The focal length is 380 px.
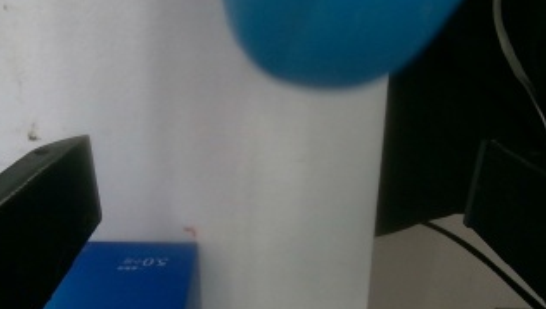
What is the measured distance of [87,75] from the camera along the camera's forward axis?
0.246 meters

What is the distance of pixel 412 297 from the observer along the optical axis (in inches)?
42.91

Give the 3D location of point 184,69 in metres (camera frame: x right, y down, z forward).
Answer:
(-0.062, -0.058, 0.251)

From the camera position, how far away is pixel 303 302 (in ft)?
1.047

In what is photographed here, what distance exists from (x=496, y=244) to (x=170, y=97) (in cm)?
21.7

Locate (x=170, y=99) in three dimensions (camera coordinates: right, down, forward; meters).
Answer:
(-0.072, -0.039, 0.256)

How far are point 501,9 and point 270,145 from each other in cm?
25.5

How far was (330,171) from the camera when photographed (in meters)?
0.284

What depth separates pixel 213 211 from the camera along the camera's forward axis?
28.6cm

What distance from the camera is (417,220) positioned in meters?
0.431

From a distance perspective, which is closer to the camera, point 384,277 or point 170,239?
point 170,239

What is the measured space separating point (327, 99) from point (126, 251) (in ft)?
0.609

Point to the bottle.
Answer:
[344, 7]

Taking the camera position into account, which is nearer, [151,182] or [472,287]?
[151,182]

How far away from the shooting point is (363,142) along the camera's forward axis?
0.917ft

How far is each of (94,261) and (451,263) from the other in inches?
40.39

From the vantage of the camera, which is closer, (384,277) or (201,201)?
(201,201)

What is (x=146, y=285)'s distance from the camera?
240 millimetres
